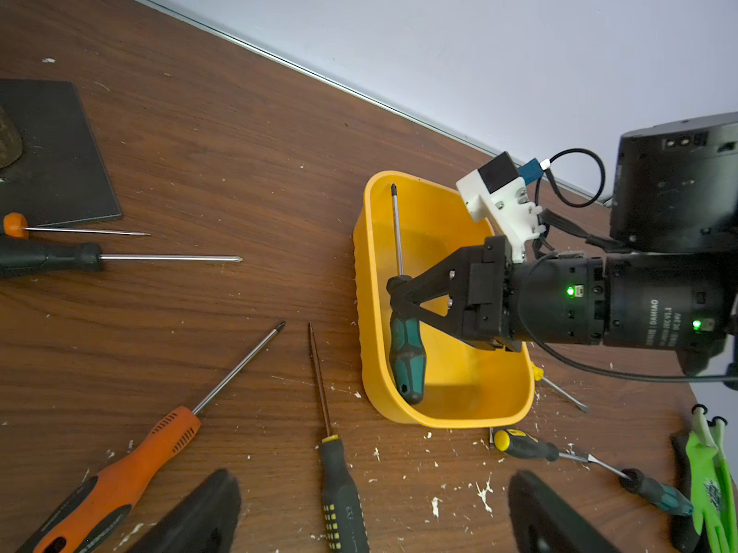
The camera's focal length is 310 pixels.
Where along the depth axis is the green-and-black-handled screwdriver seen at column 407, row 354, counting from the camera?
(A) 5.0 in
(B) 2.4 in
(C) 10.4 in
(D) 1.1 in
C
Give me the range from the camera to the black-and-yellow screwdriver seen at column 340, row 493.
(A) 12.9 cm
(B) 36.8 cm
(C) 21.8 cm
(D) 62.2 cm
C
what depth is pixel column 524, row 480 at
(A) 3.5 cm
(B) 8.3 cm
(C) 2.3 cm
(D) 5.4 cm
B
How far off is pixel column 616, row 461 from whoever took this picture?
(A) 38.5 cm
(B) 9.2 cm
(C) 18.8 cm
A
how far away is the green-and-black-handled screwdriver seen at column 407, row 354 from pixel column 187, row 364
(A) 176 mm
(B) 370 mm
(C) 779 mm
A
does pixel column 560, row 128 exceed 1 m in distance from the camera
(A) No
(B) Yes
A
